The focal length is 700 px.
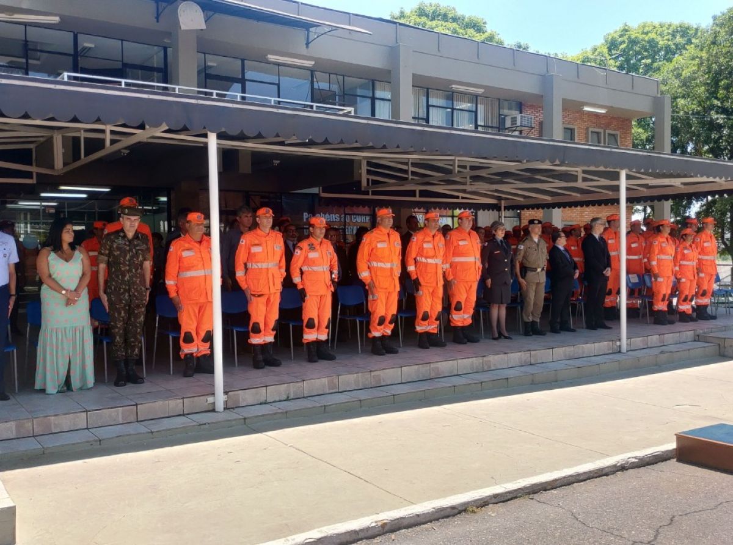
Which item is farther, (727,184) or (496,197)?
(496,197)

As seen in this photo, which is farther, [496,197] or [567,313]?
[496,197]

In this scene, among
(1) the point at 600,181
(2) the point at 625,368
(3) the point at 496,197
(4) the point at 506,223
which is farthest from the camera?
(4) the point at 506,223

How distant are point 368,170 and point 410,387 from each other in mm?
5791

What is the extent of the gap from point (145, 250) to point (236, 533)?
13.3 ft

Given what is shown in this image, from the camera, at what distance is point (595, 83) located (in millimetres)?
22250

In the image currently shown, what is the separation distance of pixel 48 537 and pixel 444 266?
6728 millimetres

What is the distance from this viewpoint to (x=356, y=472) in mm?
5414

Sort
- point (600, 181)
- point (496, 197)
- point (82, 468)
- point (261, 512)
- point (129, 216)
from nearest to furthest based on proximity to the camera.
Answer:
1. point (261, 512)
2. point (82, 468)
3. point (129, 216)
4. point (600, 181)
5. point (496, 197)

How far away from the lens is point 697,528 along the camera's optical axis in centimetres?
441

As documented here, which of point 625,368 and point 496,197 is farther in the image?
point 496,197

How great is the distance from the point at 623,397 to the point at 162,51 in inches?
468

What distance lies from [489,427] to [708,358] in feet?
20.3

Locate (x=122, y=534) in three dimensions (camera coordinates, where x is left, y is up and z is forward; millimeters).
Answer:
(1470, -1580, 4234)

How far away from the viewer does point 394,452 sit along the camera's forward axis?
5.95 meters

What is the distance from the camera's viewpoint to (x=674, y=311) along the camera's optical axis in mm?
13547

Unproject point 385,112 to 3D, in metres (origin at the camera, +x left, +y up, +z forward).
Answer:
(-0.50, 4.27, 18.80)

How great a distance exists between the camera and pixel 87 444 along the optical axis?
6.02m

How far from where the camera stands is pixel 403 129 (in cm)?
796

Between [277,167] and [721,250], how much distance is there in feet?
63.2

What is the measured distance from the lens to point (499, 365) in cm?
932

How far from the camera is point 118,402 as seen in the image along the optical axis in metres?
6.64

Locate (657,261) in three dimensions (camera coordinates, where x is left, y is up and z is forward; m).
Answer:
(-5.12, 0.20, 12.36)
